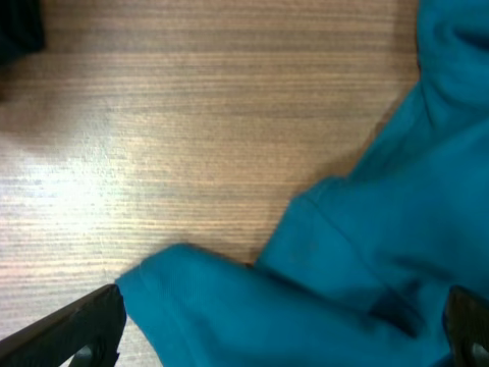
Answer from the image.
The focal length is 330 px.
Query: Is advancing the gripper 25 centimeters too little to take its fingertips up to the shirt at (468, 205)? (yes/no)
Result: No
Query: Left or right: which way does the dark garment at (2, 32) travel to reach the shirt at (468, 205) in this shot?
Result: Right
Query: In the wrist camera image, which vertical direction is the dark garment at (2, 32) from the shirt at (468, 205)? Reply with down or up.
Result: Up
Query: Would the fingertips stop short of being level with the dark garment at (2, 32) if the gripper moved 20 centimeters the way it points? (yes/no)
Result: No
